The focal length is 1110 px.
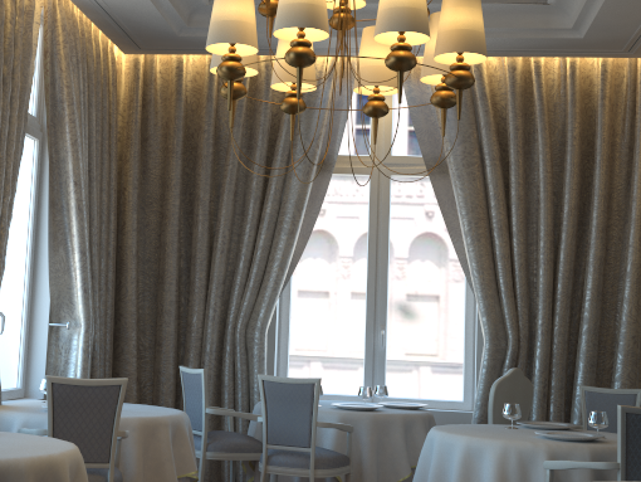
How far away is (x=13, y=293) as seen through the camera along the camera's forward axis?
9509 millimetres

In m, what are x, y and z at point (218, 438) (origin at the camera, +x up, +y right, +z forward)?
(-1.55, -0.81, 8.85)

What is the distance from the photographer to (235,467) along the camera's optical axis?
943 cm

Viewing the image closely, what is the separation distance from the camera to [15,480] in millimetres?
4699

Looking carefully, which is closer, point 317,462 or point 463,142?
point 317,462

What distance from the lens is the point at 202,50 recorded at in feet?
34.7

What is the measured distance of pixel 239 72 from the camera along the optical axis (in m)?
5.34

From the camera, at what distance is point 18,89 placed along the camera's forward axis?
7.89 meters

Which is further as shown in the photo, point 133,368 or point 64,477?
point 133,368

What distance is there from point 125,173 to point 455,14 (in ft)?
19.3

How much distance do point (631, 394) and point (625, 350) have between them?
1285 millimetres

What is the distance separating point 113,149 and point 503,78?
12.3ft

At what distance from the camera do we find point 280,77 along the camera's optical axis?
20.0 feet

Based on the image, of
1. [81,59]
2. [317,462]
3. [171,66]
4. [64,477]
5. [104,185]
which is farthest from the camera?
[171,66]

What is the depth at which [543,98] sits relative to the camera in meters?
10.4

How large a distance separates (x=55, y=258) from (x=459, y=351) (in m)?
9.04

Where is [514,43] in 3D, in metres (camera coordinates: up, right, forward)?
(1.76, 1.73, 10.01)

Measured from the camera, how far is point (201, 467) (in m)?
8.75

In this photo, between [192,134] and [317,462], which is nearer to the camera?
[317,462]

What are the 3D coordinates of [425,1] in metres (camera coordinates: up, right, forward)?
(1.09, 0.48, 5.09)

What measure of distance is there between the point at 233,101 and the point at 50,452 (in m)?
2.02

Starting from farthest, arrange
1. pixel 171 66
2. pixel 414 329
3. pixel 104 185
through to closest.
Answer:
pixel 414 329 → pixel 171 66 → pixel 104 185

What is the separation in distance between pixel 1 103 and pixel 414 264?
1044cm
